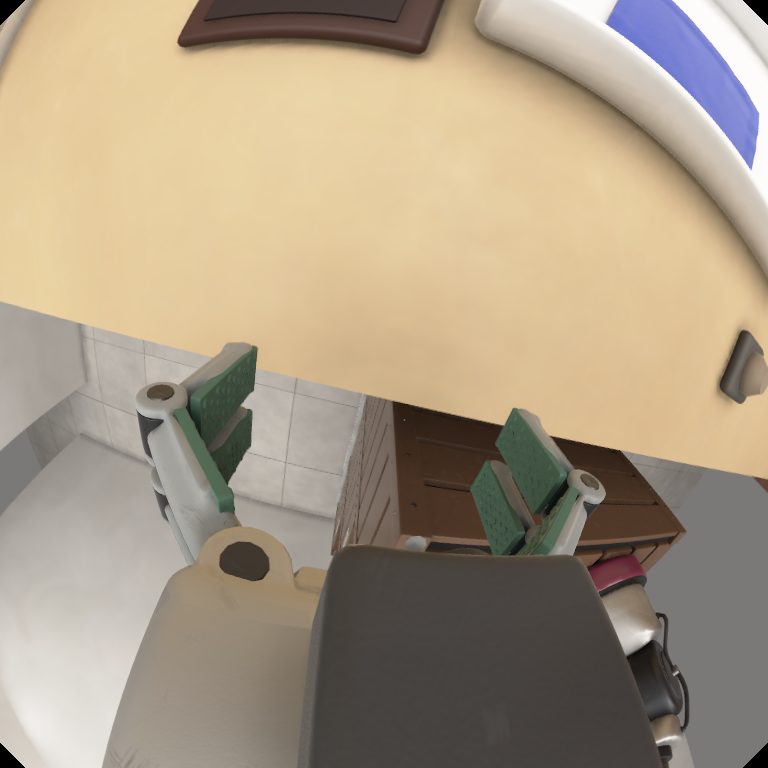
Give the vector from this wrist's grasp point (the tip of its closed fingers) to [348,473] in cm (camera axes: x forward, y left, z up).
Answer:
(85.5, 11.2, -26.9)

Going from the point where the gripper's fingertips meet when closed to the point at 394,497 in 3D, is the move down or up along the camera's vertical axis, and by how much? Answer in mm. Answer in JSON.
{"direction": "down", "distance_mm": 94}

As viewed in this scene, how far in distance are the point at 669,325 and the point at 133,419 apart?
1795mm

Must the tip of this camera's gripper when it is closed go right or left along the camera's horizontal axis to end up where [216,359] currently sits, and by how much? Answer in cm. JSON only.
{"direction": "left", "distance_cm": 5.5}

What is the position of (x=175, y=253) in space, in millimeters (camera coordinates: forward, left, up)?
(155, 129, 81)

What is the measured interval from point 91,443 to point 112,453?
0.605 feet

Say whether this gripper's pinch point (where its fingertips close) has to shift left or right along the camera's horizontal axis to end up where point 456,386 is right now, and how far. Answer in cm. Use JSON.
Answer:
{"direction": "right", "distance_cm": 4.9}

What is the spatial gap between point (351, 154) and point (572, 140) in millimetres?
133

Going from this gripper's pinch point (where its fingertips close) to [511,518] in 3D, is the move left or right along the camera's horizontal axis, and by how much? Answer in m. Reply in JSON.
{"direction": "right", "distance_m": 0.053}

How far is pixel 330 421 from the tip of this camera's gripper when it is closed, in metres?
1.095

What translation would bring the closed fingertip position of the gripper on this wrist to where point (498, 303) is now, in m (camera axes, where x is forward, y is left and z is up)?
(0.038, -0.070, 0.067)

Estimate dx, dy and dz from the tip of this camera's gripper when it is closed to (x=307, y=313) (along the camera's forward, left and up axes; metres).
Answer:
(0.040, 0.041, 0.060)

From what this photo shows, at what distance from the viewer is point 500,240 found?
157 millimetres

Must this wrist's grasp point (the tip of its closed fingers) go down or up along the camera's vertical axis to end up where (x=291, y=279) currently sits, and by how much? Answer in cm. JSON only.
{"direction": "up", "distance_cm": 7.9}

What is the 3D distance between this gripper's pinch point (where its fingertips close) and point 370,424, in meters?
0.566

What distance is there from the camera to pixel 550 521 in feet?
0.245

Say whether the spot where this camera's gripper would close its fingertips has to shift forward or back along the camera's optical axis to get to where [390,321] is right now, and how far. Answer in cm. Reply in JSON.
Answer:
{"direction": "forward", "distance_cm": 4.3}

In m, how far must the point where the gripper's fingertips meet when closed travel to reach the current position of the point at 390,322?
0.070

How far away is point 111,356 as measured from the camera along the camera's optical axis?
3.492 ft

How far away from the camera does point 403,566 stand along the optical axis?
2.6 cm
